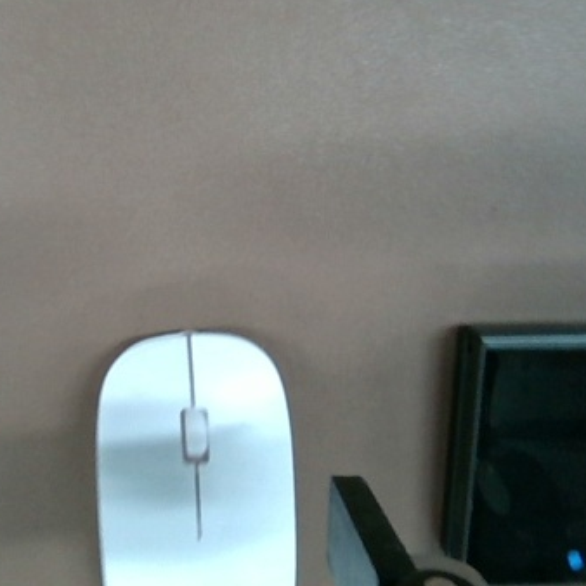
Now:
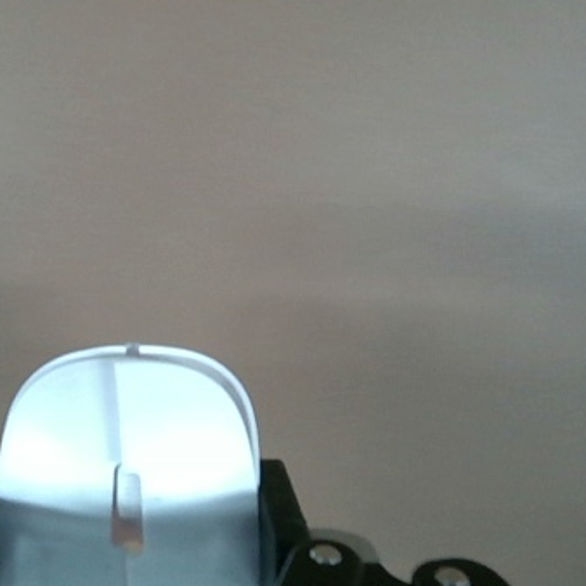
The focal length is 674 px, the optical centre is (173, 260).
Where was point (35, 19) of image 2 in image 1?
out of view
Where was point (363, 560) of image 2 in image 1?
on the gripper
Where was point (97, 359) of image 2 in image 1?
moved
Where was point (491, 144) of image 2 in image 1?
out of view
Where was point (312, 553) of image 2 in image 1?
on the gripper
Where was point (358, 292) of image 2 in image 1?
out of view
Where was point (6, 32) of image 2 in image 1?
out of view
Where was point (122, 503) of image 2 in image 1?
moved
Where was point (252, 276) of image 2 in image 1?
out of view
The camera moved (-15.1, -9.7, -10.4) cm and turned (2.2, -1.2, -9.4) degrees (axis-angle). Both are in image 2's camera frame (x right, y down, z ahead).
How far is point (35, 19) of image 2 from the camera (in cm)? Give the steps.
In image 1: out of view, so can't triangulate
Depth ≈ 28.2 cm
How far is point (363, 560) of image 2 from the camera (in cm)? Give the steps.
In image 1: it moves with the camera, so can't triangulate
Depth ≈ 11.4 cm
